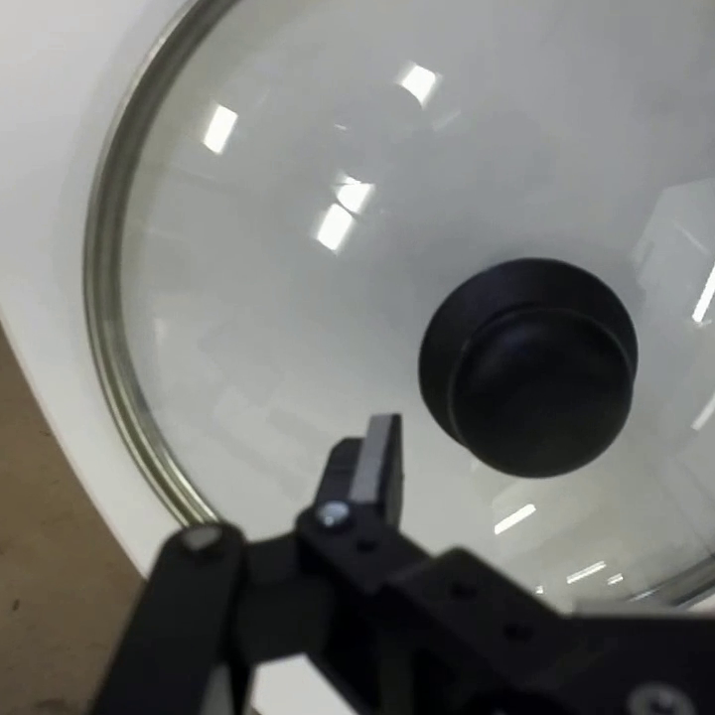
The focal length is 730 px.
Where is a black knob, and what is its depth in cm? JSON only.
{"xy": [528, 346], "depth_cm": 17.1}
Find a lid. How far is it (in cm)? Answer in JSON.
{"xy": [528, 221], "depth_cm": 22.5}
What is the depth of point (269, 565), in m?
0.109
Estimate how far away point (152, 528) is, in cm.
25.8
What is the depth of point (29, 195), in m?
0.211
